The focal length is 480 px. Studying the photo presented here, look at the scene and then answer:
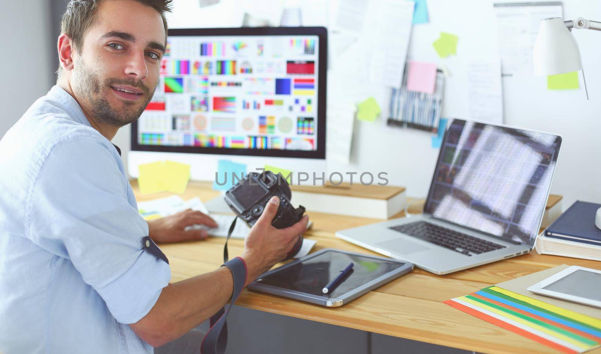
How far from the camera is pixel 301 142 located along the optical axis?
51.4 inches

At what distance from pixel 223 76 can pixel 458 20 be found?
684mm

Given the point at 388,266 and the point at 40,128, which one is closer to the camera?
the point at 40,128

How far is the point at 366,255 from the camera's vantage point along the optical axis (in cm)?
98

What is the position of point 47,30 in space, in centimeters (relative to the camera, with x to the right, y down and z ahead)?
(-77, -45, 147)

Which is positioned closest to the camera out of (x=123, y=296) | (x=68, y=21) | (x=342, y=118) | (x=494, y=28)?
(x=123, y=296)

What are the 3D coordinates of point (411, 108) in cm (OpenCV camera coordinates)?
(34, -21, 146)

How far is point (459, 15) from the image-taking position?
1364 millimetres

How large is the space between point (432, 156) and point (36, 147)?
1111 millimetres

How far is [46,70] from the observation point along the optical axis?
58.1 inches

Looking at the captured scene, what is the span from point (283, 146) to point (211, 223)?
0.29 metres

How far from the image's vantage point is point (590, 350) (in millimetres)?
623

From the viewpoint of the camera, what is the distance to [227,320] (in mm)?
1499

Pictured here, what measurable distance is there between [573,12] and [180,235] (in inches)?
44.8

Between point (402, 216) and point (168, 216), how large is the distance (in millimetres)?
622

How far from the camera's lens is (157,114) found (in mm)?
1402

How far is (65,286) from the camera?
2.26 ft

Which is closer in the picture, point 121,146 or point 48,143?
point 48,143

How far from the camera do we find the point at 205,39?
135 cm

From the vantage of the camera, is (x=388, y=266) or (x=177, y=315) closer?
(x=177, y=315)

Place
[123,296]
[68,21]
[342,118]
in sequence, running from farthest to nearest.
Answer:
[342,118], [68,21], [123,296]

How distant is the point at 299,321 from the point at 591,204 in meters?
0.83

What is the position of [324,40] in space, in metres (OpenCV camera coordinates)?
(0.06, -0.36, 1.26)
